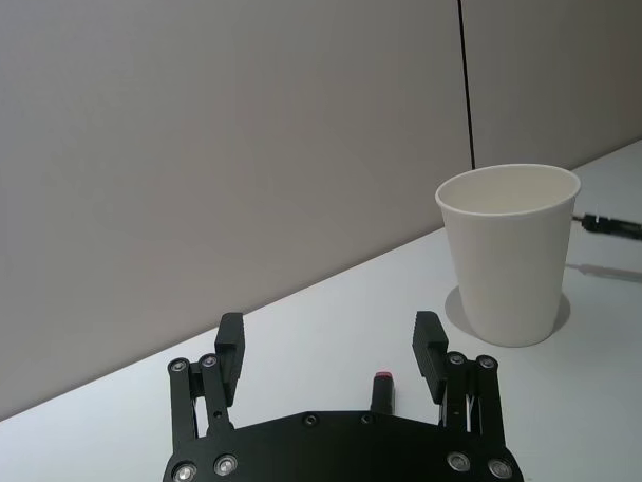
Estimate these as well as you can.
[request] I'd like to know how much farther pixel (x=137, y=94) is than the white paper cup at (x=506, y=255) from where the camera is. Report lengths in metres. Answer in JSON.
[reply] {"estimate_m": 0.063}
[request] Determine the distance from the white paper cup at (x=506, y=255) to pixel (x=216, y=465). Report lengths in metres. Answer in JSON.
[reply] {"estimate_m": 0.217}
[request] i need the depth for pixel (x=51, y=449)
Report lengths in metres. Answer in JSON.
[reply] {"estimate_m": 0.313}
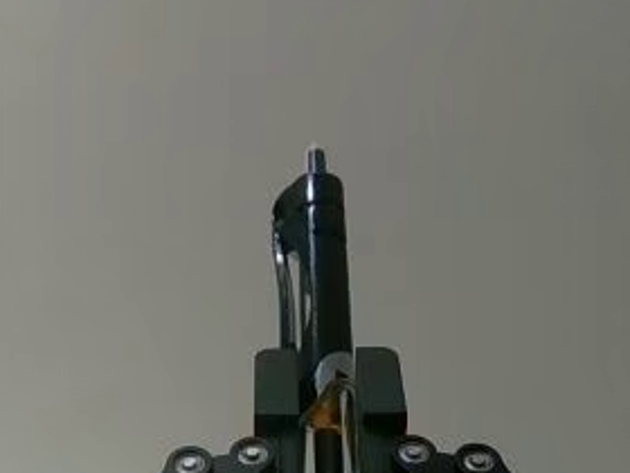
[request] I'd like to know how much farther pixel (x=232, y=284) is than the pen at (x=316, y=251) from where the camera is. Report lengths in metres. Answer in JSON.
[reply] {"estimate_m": 0.242}
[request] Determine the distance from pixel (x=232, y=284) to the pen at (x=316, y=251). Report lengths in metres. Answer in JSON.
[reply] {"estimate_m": 0.246}
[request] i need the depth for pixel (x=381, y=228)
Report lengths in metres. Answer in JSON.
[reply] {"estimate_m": 0.362}
